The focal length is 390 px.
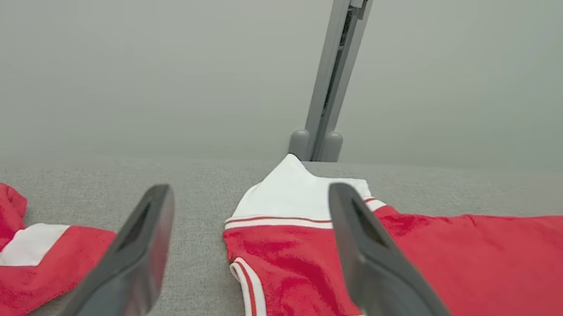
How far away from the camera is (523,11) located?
0.73m

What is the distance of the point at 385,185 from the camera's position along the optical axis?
0.45 m

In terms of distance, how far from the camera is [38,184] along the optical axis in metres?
0.36

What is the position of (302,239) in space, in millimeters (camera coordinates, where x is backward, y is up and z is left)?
(-319, -68, -17)

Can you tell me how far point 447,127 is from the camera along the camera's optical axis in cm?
85.6

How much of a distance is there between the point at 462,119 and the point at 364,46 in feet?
0.96

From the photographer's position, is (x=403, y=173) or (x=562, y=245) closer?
(x=562, y=245)

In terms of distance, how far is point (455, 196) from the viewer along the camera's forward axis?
45.5 centimetres

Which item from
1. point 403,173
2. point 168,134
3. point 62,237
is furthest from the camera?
point 168,134

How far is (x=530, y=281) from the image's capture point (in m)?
0.34

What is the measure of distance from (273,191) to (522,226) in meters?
0.25

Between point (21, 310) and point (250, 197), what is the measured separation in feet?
0.68

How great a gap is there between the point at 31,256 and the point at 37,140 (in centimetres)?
55.3

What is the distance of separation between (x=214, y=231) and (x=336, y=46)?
494mm

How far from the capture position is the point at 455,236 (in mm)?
377

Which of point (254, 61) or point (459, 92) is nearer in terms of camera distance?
point (254, 61)

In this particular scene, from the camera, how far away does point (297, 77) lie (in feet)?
2.41

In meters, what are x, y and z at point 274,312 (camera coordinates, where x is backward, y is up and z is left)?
(-0.260, -0.105, 0.005)

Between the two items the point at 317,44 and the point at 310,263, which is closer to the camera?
the point at 310,263

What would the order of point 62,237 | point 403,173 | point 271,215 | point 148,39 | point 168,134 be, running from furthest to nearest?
1. point 168,134
2. point 148,39
3. point 403,173
4. point 271,215
5. point 62,237

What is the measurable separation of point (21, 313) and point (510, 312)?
351 mm

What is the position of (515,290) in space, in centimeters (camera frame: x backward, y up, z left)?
(-33.0, -11.2, -19.7)

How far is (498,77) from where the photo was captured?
2.641 feet
